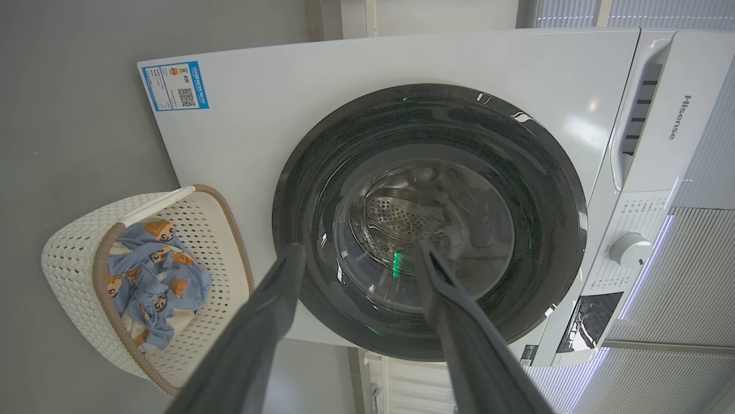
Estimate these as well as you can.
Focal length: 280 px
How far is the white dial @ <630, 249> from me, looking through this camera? Roughly 14.9 in.
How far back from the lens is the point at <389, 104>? Roughly 11.9 in from the viewpoint.
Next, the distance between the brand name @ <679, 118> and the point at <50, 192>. Close to 27.8 in.
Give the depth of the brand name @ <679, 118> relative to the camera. Somewhere near 11.1 in.
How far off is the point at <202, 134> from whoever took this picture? Roughly 15.4 in.
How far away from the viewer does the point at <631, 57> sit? I'd say 10.2 in.
